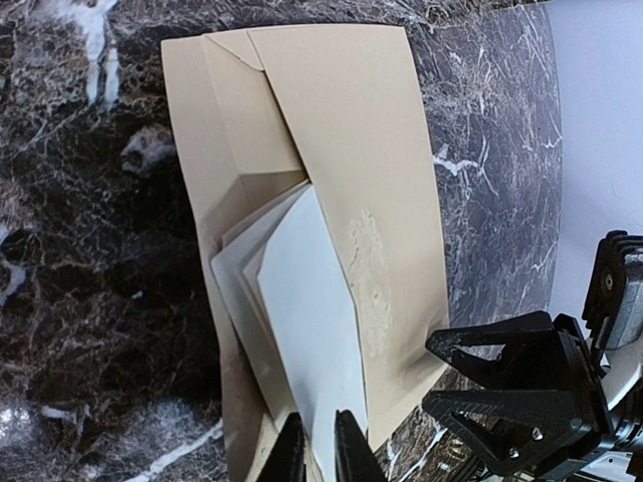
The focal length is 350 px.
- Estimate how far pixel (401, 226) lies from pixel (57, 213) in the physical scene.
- approximately 13.8 centimetres
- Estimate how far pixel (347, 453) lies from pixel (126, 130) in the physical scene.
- approximately 9.8 centimetres
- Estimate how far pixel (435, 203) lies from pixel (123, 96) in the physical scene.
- approximately 15.8 centimetres
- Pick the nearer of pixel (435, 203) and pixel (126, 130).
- pixel (126, 130)
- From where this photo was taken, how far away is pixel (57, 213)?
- approximately 7.1 centimetres
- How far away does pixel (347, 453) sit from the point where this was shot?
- approximately 6.8 centimetres
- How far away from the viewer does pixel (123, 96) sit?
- approximately 7.7 centimetres
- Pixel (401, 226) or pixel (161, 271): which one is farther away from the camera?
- pixel (401, 226)
